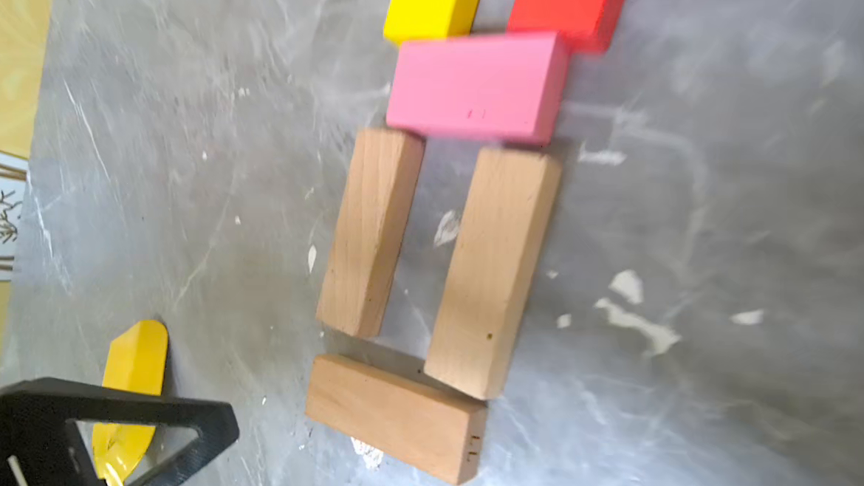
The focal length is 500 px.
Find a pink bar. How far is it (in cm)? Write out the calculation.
Pixel: (472, 87)
Edge pixels: (393, 78), (562, 89)
Span in the image = √((562 - 393)² + (89 - 78)²) = 169 px
Real span ≈ 6.0 cm
Distance from the camera = focal length · real span / span in the image = 500 · 6.0 / 169 = 17.8 cm
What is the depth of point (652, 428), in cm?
14.3
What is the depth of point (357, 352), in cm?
21.0
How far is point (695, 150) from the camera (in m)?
0.140
